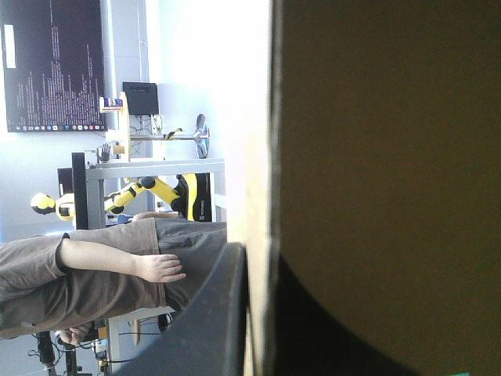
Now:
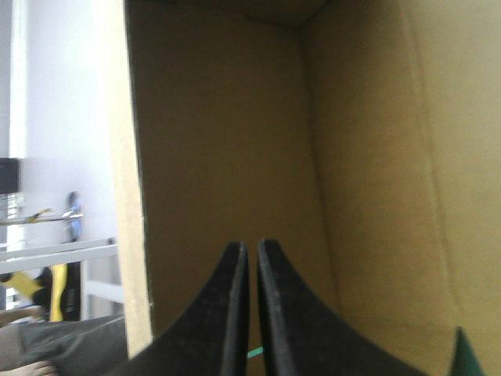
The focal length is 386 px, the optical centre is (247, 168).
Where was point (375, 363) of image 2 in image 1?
on the gripper
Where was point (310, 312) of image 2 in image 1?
on the gripper
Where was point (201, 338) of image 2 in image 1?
on the gripper
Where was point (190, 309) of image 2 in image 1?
on the gripper
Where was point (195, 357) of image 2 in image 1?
on the gripper
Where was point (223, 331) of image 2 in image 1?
on the gripper
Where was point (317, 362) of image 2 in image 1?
on the gripper
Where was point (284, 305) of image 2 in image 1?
on the gripper
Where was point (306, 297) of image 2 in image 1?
on the gripper
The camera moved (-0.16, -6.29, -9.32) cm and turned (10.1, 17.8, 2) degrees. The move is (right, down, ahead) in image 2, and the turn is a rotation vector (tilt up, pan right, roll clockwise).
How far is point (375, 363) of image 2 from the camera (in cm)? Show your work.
Same point in image 1: it moves with the camera, so can't triangulate
Estimated depth ~ 5.9 cm
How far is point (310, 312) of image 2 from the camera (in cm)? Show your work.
Same point in image 1: it moves with the camera, so can't triangulate
Estimated depth ~ 7.8 cm
